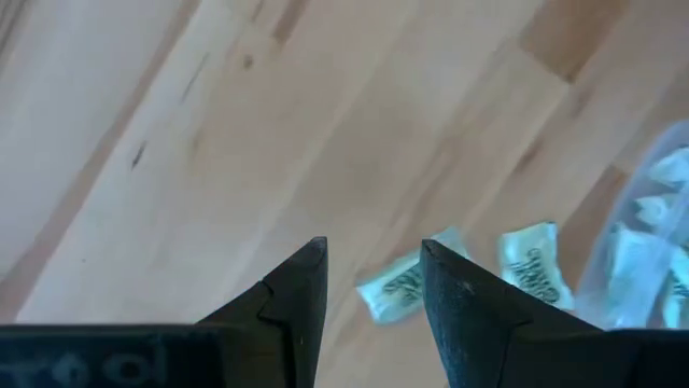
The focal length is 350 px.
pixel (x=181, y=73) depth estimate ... 17.1 centimeters.
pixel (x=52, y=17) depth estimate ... 16.4 centimeters.
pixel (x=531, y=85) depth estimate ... 17.9 centimeters.
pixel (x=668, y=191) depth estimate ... 18.7 centimeters.
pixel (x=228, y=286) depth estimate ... 18.7 centimeters.
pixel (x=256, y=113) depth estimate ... 17.5 centimeters.
